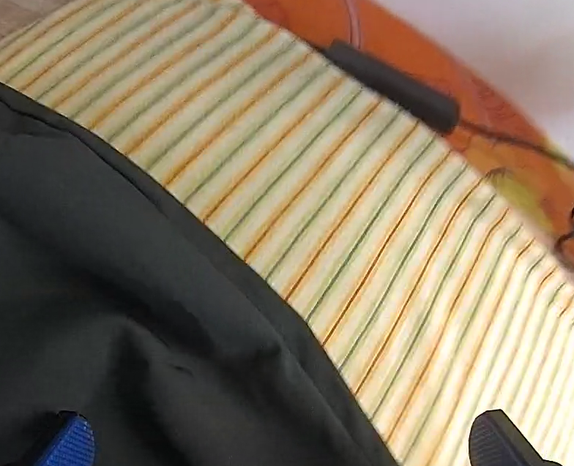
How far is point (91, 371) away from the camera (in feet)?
0.353

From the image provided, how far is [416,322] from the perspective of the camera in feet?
0.476

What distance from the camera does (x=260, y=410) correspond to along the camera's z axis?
0.372 ft

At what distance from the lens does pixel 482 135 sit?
0.649ft

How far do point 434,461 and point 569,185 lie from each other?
16.9 cm

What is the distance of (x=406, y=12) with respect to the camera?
23.4 cm

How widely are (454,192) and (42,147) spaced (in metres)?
0.147

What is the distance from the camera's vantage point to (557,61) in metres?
0.207

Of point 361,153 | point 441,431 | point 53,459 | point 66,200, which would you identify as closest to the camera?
point 53,459

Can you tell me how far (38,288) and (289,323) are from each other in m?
0.072

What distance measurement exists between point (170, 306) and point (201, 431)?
3.3 cm

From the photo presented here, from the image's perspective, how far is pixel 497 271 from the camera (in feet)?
0.545

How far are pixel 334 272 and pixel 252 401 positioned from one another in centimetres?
4.9

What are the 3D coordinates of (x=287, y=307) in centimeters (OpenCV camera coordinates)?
(0.0, 2.1, 12.8)

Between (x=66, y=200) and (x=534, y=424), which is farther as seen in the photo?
(x=534, y=424)

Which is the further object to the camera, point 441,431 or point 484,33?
point 484,33

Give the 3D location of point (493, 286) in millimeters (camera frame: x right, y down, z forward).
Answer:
(80, 19, 163)

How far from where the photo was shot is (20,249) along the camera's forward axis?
0.113 m

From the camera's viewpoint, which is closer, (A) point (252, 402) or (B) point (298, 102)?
(A) point (252, 402)

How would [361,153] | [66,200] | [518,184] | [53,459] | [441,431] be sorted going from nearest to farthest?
[53,459] < [66,200] < [441,431] < [361,153] < [518,184]

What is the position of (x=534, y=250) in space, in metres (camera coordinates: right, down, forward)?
(0.108, 0.005, 0.177)

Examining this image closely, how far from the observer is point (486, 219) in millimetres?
173

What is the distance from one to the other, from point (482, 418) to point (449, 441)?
0.045m
